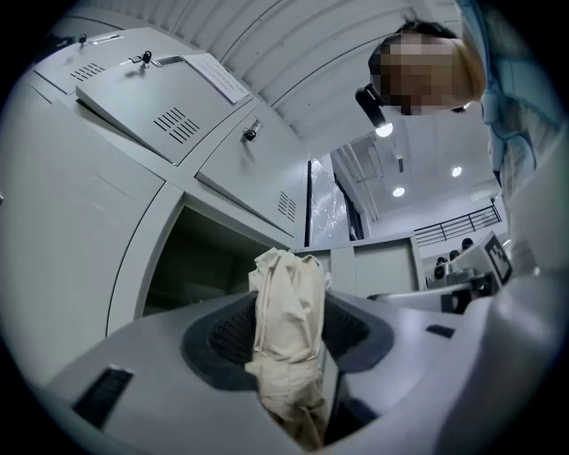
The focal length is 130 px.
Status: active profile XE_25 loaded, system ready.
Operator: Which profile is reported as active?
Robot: The active profile is XE_25.
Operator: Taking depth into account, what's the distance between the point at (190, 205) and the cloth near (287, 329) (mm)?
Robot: 216 mm
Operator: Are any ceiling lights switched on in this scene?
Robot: Yes, several are lit.
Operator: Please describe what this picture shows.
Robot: A wide-angle view shows a gripper holding a piece of beige fabric near an open grey locker, with a person whose face is blurred at the upper right.
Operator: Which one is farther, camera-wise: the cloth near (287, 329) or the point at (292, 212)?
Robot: the point at (292, 212)
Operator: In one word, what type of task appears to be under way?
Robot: Storing
